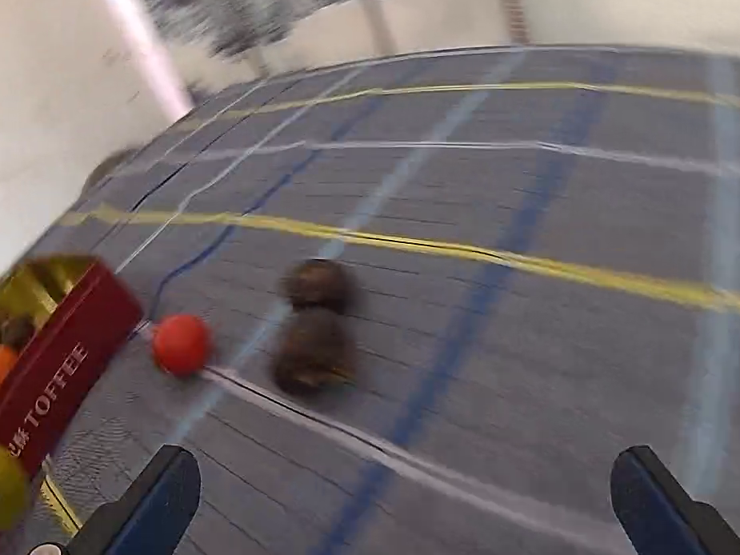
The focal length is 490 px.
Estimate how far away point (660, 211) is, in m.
0.224
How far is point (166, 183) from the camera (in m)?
0.479
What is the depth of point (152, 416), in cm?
22.4
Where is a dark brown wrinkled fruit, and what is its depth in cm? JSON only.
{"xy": [317, 351], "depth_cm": 18.9}
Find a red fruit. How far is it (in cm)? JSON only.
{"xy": [183, 340], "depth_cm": 22.8}
